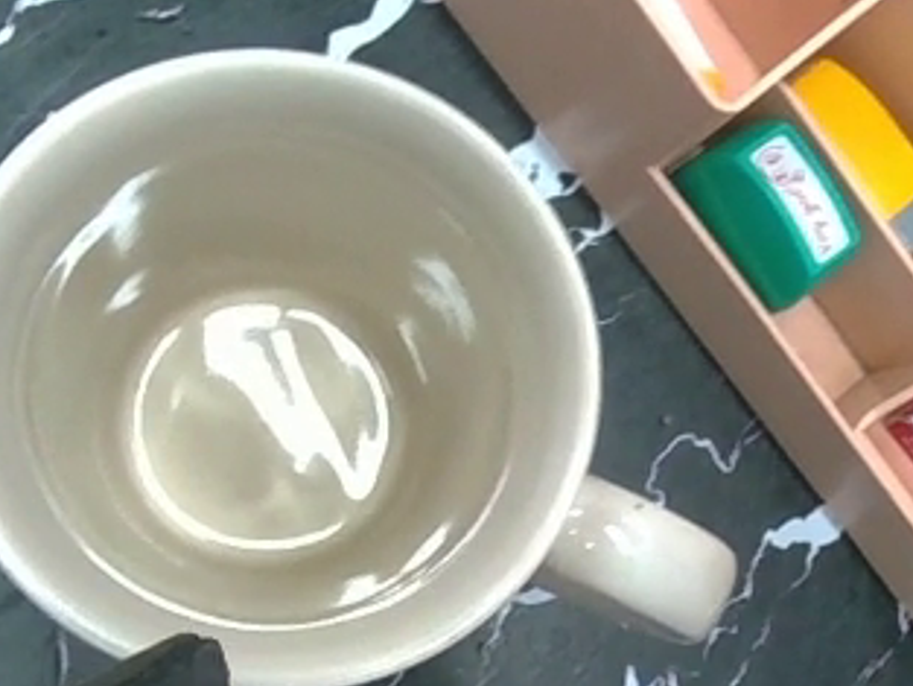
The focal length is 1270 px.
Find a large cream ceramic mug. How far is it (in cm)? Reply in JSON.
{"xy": [301, 199], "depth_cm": 21.4}
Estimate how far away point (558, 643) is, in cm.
33.6
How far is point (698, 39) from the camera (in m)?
0.337
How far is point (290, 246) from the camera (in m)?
0.232
